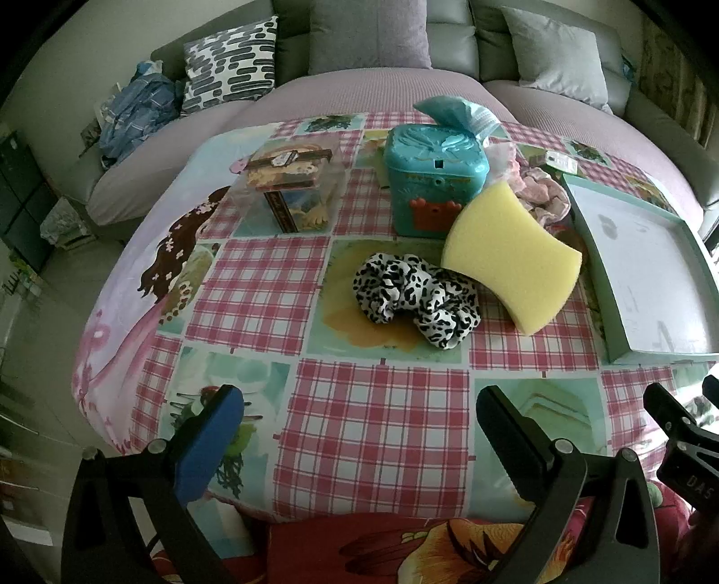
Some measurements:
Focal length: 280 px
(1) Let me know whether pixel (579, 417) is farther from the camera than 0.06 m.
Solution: Yes
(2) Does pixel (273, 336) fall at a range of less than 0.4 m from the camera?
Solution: Yes
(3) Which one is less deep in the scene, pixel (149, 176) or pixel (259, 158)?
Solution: pixel (259, 158)
